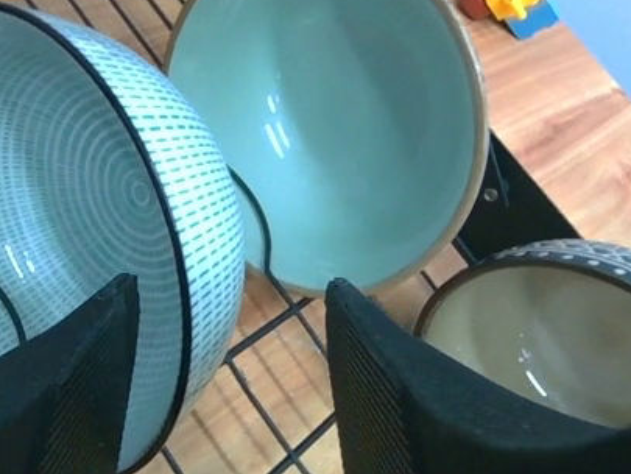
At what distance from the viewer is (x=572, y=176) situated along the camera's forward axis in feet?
1.515

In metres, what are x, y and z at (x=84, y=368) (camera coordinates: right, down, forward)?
(-0.033, 0.019, 0.093)

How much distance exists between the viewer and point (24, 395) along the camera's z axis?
78 mm

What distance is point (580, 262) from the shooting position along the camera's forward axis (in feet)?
0.691

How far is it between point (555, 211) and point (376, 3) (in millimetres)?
126

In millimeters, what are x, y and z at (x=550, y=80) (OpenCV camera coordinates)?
(174, -118, 521)

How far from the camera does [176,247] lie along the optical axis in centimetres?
11.7

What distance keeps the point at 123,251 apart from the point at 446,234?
0.318 feet

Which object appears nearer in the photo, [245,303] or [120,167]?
[120,167]

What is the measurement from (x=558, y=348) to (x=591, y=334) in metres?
0.016

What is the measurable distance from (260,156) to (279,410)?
0.095 m

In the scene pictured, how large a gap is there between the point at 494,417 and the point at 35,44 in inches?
5.09

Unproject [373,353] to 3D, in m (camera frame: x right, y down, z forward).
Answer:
(0.008, 0.017, 0.101)

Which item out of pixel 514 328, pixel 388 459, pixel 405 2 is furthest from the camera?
pixel 514 328

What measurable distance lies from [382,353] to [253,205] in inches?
6.43

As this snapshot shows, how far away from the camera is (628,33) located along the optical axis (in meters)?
0.617

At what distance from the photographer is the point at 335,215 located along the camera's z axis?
249mm

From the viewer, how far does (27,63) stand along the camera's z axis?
0.157 meters

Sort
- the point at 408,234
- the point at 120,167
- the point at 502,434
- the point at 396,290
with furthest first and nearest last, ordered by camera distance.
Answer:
the point at 396,290 → the point at 408,234 → the point at 120,167 → the point at 502,434

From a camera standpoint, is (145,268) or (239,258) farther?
(145,268)

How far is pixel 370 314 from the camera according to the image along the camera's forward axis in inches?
4.74

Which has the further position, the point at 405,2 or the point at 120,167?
the point at 405,2

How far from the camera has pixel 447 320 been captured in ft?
0.844
